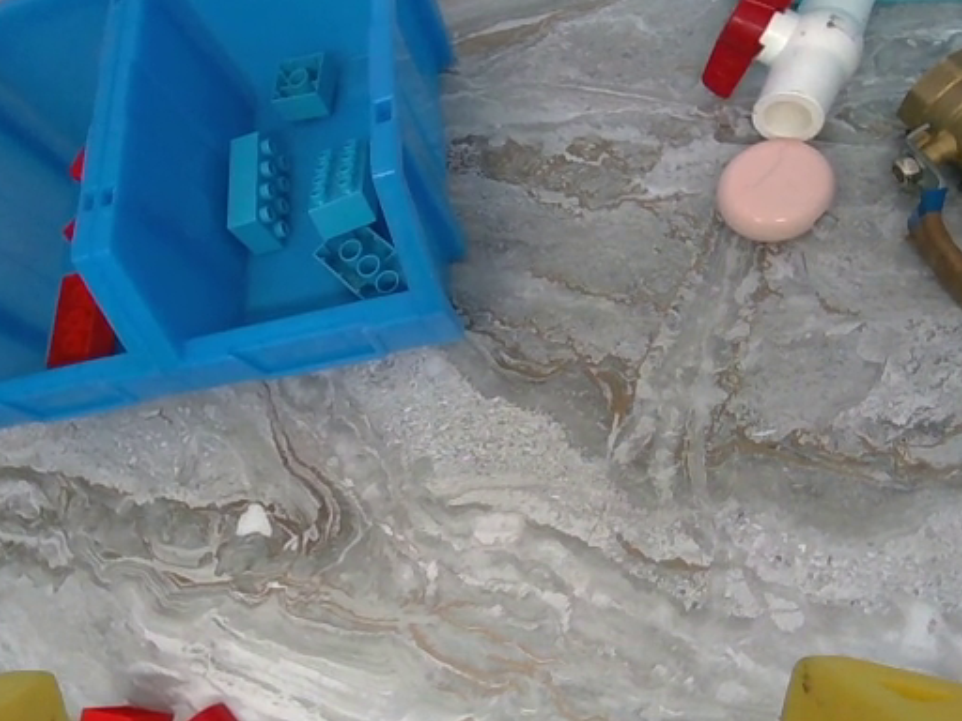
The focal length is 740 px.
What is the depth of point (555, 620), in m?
0.324
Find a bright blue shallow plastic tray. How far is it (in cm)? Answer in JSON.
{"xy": [145, 68], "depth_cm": 38.0}
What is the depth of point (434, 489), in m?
0.363
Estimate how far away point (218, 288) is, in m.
0.415
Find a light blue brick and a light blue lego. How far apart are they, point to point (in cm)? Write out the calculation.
Light blue brick: at (258, 177), depth ≈ 42.5 cm
Light blue lego: at (305, 87), depth ≈ 44.9 cm
Difference in the image plane ≈ 6.8 cm
Depth difference = 44.9 - 42.5 = 2.4 cm
Straight-line distance = √(difference in the image plane² + depth difference²) = √(6.8² + 2.4²) = 7.2 cm
